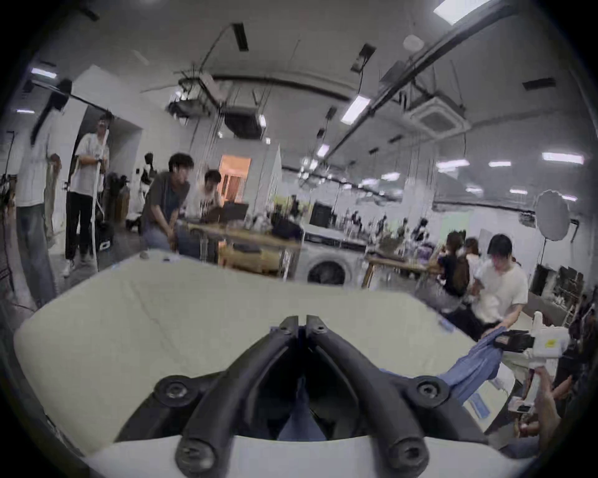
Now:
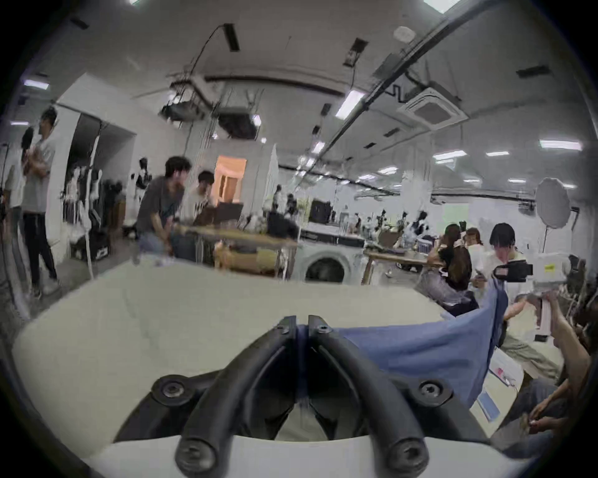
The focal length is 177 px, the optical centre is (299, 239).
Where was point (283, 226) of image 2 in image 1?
[288, 228]
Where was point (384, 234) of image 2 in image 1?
[385, 239]
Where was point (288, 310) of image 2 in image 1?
[291, 310]
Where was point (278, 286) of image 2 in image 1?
[280, 286]
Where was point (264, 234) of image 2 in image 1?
[269, 235]
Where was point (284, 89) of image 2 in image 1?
[291, 91]
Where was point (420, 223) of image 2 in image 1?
[421, 230]
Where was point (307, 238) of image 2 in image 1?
[310, 241]
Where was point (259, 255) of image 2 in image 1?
[262, 256]
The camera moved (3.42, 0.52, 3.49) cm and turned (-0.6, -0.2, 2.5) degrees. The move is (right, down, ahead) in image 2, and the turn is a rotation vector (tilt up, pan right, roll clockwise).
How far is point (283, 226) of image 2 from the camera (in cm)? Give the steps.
Same point in image 1: (288, 228)
Lens distortion: small
Without the rotation = (288, 228) rotated by (0.6, 0.2, -2.5) degrees = (288, 227)
Parallax in x = 288 - 283 = 5 px, too small to triangulate
Estimated depth ≈ 143.7 cm
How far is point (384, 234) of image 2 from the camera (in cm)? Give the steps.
Same point in image 1: (385, 239)
Lens distortion: too large to triangulate
Estimated depth ≈ 184.4 cm
